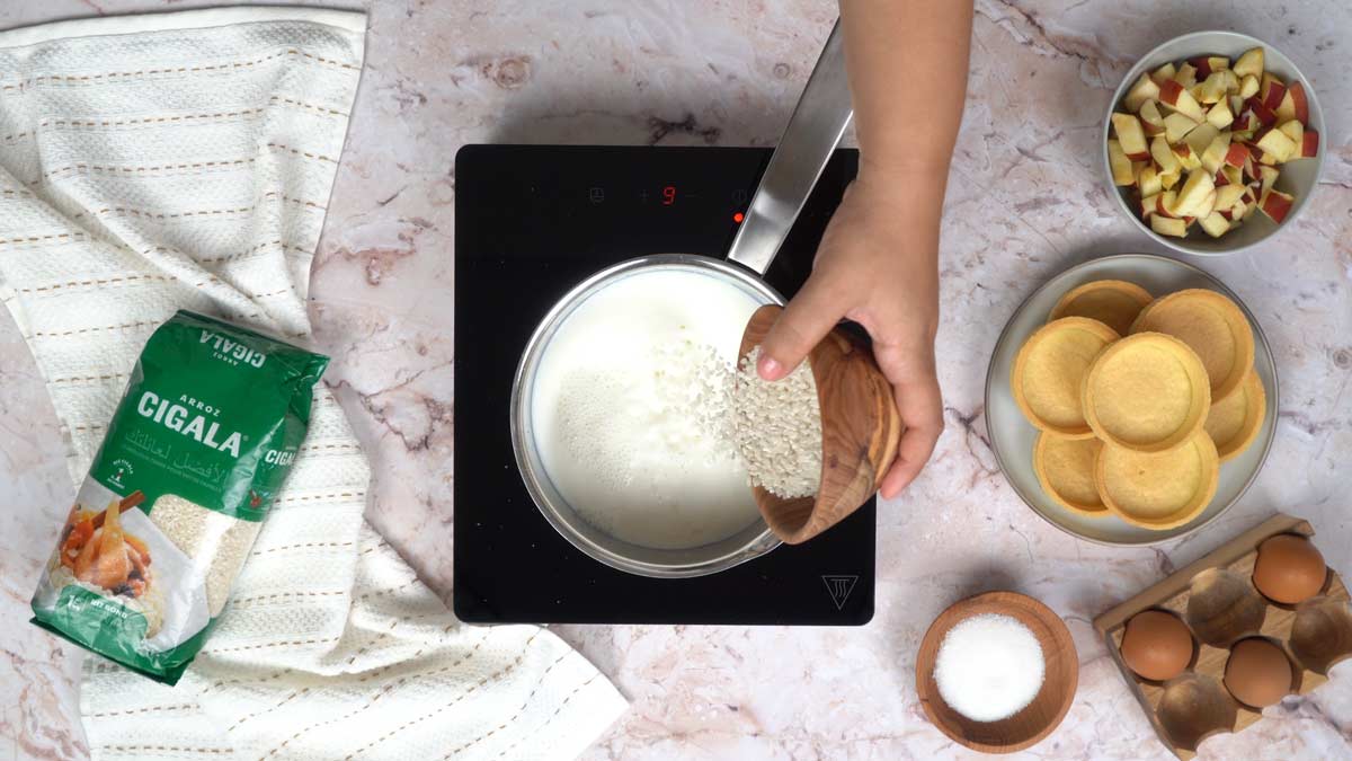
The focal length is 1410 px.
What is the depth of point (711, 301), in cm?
80.4
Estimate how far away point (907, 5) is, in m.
0.691
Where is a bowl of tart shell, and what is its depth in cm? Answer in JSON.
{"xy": [1137, 399], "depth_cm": 82.4}
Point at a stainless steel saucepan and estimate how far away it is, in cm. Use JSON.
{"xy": [743, 274], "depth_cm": 78.1}
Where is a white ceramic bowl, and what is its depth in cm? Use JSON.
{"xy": [1023, 432], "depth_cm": 88.1}
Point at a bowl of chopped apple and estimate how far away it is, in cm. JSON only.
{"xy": [1215, 142], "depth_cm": 83.3}
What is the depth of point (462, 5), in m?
0.908
